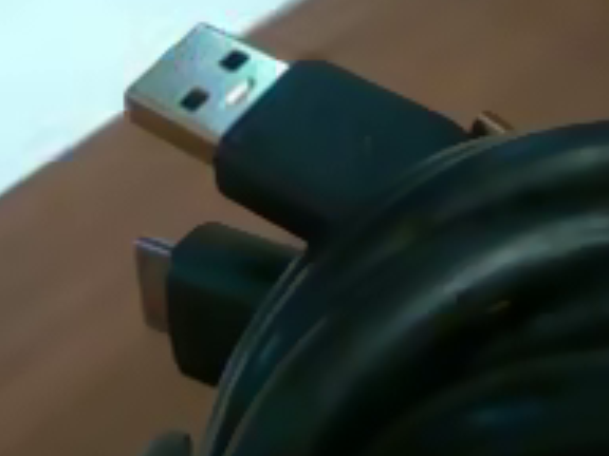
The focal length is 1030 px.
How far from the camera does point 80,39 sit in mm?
569

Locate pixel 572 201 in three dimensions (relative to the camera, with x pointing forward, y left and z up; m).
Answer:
(0.087, -0.022, 0.002)

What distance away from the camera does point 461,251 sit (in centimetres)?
8.6

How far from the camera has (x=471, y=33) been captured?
0.597 m

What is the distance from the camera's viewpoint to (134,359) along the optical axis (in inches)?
20.48

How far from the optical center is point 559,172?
0.088m

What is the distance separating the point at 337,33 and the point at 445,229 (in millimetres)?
547

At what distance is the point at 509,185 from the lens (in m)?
0.088

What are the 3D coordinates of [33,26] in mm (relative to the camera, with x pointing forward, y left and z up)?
(546, 147, 109)

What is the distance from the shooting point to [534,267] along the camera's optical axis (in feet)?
0.283

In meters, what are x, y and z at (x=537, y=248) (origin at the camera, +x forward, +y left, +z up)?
(0.086, -0.019, -0.002)

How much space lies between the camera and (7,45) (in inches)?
21.45

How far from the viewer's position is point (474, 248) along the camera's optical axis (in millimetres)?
86
